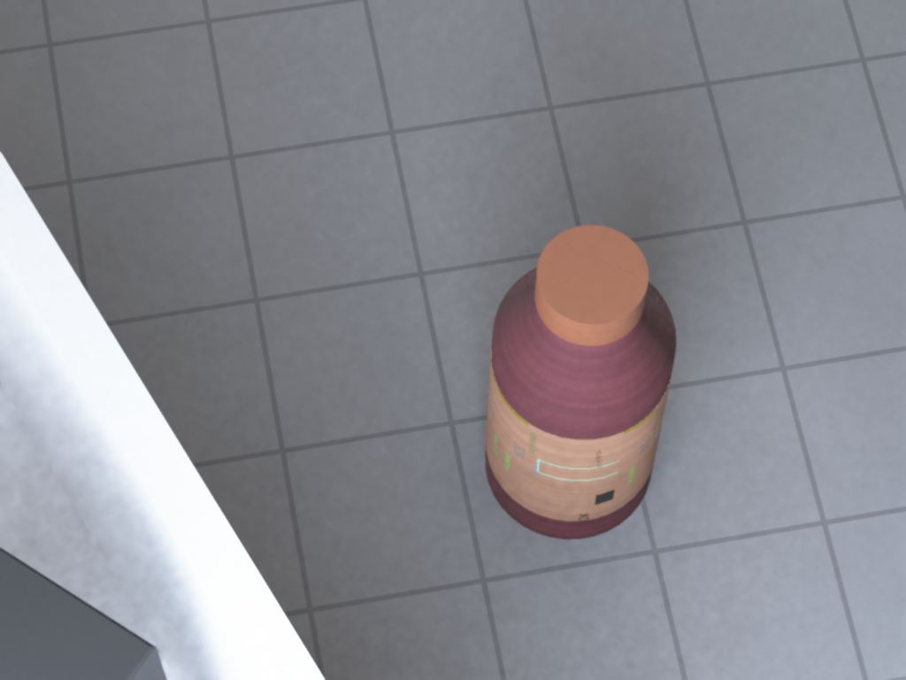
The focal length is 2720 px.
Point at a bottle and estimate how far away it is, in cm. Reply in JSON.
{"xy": [578, 386], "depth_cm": 74.2}
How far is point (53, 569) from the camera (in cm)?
81.8
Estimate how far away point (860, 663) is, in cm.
81.1
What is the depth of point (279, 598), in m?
0.82
